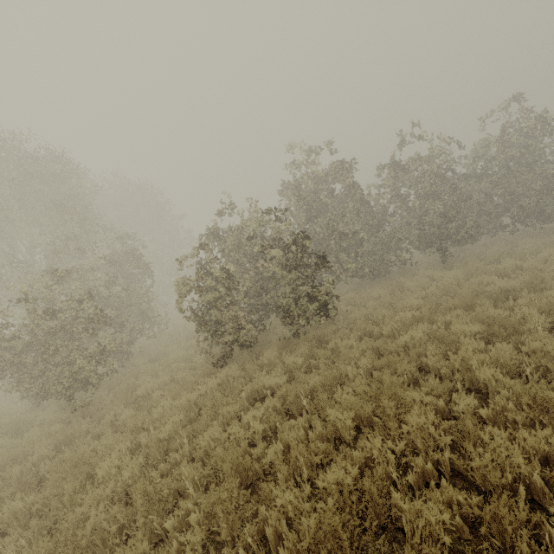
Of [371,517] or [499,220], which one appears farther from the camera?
[499,220]

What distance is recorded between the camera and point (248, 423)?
18.5 feet

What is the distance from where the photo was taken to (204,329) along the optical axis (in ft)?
27.9

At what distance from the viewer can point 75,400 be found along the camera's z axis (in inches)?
325

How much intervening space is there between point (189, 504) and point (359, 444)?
8.57 feet

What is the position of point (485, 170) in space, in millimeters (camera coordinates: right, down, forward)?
(10722, -5506, 14266)

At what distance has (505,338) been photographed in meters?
5.85

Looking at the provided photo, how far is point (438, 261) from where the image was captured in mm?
14555

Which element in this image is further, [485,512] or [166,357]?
[166,357]

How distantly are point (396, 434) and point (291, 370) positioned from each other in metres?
3.85

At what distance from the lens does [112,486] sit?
4.50 m

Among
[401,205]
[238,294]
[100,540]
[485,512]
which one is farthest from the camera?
[401,205]

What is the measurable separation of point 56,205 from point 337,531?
49.9 feet

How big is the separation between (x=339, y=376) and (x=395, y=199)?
1112cm

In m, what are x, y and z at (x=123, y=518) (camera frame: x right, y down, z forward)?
(-2.29, 3.59, 4.12)

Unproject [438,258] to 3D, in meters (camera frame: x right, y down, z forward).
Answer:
(8.60, -0.99, 14.76)

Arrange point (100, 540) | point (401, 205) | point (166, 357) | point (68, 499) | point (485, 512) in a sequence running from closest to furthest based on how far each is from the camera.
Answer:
point (485, 512) < point (100, 540) < point (68, 499) < point (166, 357) < point (401, 205)

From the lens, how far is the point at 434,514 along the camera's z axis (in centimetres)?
277

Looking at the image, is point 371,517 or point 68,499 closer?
point 371,517

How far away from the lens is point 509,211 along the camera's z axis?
47.4ft

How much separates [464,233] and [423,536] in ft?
42.0

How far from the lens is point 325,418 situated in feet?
17.3
